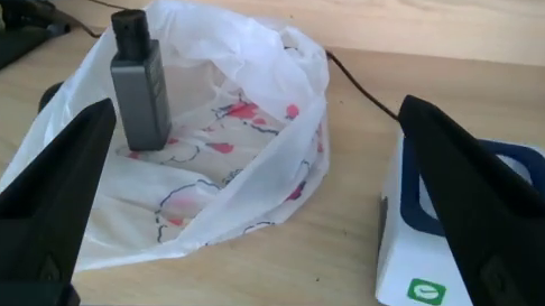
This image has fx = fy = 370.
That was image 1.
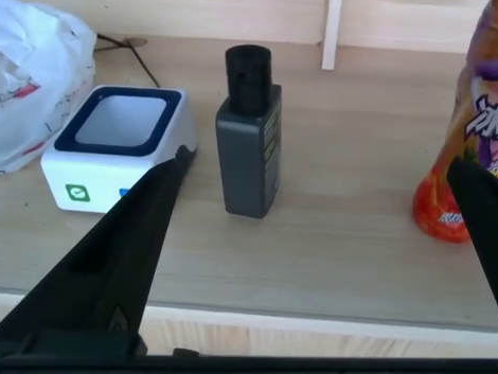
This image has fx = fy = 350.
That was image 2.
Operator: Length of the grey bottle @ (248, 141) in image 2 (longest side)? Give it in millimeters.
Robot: 140
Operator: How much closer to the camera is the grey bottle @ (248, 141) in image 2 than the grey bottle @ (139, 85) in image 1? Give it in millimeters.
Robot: 85
